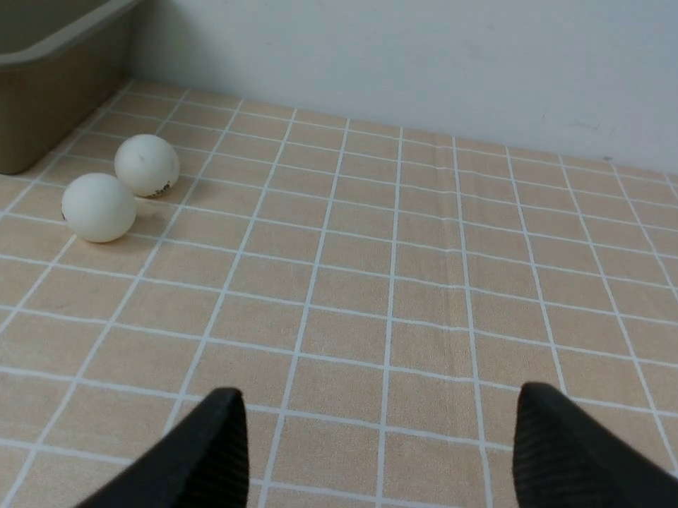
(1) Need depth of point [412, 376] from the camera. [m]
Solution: About 0.33 meters.
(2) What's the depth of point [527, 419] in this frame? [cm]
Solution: About 11 centimeters.
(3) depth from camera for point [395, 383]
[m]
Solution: About 0.32 meters.
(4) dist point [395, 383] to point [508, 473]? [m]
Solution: About 0.07 meters.
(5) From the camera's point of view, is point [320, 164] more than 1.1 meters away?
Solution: No.
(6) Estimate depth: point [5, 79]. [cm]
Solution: About 37 centimeters.
